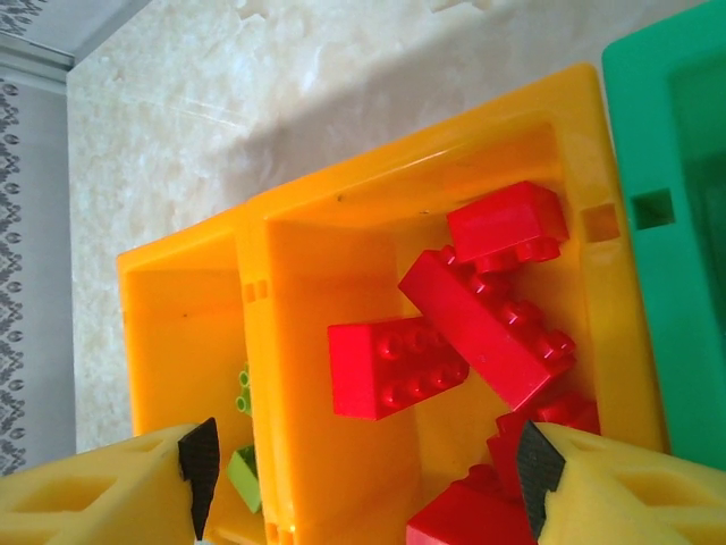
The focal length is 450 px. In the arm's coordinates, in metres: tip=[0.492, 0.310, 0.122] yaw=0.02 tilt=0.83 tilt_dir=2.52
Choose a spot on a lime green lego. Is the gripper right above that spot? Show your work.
Lime green lego: at (243, 464)
Going straight down, the gripper lands at: (510, 383)
Error right in the picture ~ -0.155 m
Error up in the picture ~ -0.069 m
Picture right, in the arm's axes = (cos(yaw), sin(yaw)) = (cos(0.02), sin(0.02)) = (1.000, 0.020)
Picture up, in the arm's axes = (-sin(yaw), cos(yaw)) = (-0.020, 1.000)
Move = error right * picture right + error up * picture up = -0.155 * (1.000, 0.020) + (-0.069) * (-0.020, 1.000) = (-0.154, -0.072) m
New position = tip + move = (0.492, 0.310) + (-0.154, -0.072) = (0.338, 0.238) m
Distance to move = sqrt((-0.154)**2 + (-0.072)**2) = 0.170 m
Lined up (within 0.02 m)? 0.170 >= 0.02, so no
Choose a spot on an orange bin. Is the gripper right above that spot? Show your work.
Orange bin: at (253, 283)
Going straight down, the gripper lands at: (510, 383)
Error right in the picture ~ -0.079 m
Error up in the picture ~ 0.034 m
Picture right, in the arm's axes = (cos(yaw), sin(yaw)) = (cos(0.02), sin(0.02)) = (1.000, 0.020)
Picture up, in the arm's axes = (-sin(yaw), cos(yaw)) = (-0.020, 1.000)
Move = error right * picture right + error up * picture up = -0.079 * (1.000, 0.020) + 0.034 * (-0.020, 1.000) = (-0.080, 0.032) m
New position = tip + move = (0.492, 0.310) + (-0.080, 0.032) = (0.412, 0.342) m
Distance to move = sqrt((-0.080)**2 + 0.032**2) = 0.086 m
Lined up (within 0.02 m)? 0.086 >= 0.02, so no
